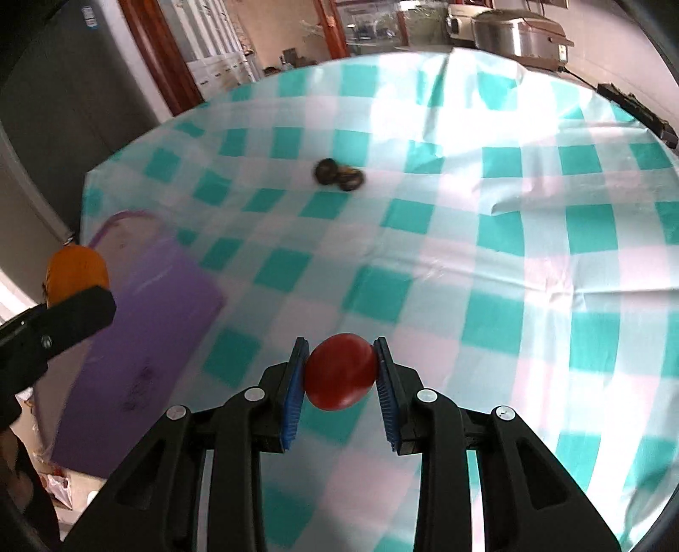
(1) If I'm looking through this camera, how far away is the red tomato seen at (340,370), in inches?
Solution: The camera is 3.9 in from the red tomato seen at (340,370).
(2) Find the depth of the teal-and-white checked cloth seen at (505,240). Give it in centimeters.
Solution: 24.1 cm, roughly.
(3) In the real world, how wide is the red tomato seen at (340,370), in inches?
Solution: About 1.1 in, judging by the image.
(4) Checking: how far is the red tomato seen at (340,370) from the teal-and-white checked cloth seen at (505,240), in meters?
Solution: Straight line: 0.242 m.
